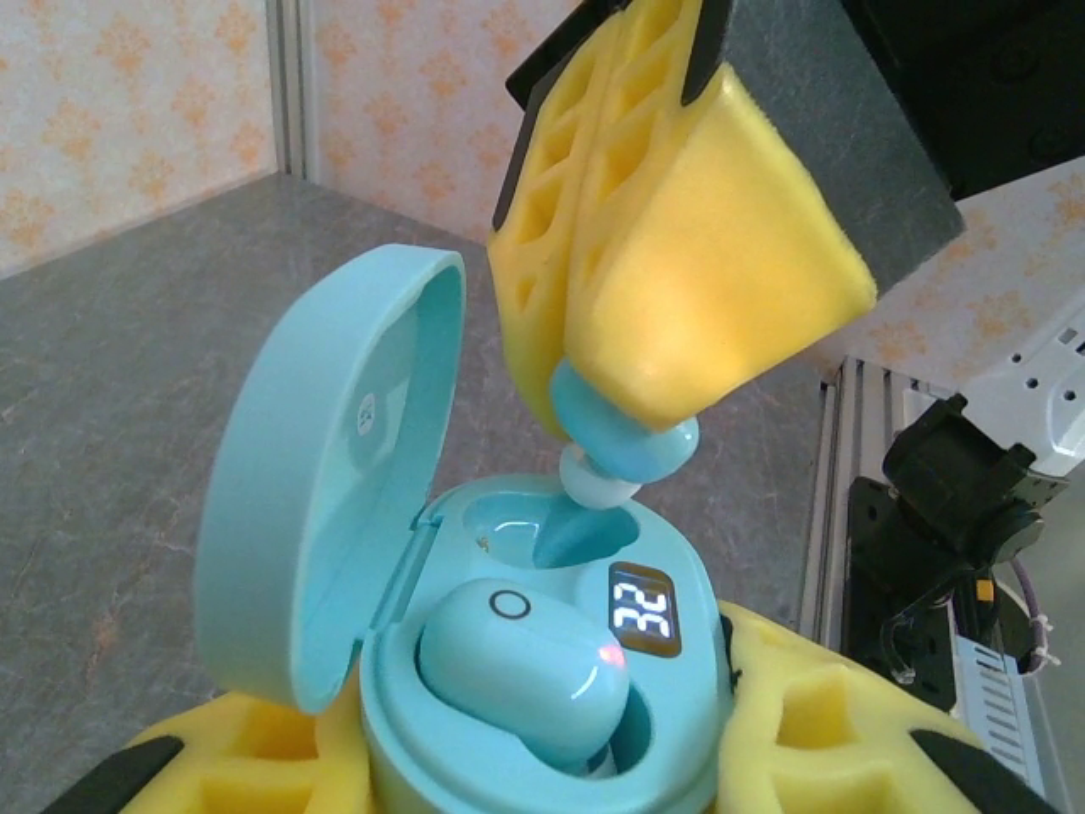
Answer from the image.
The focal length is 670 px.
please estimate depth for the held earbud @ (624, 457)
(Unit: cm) 8.3 cm.
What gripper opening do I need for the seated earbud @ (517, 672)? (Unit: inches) 0.5 in.
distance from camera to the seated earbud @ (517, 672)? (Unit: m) 0.059 m.
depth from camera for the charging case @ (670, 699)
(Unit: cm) 6.6 cm.
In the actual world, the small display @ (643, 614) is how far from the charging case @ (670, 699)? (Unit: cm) 1.2 cm.
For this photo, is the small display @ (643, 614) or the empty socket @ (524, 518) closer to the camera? The small display.
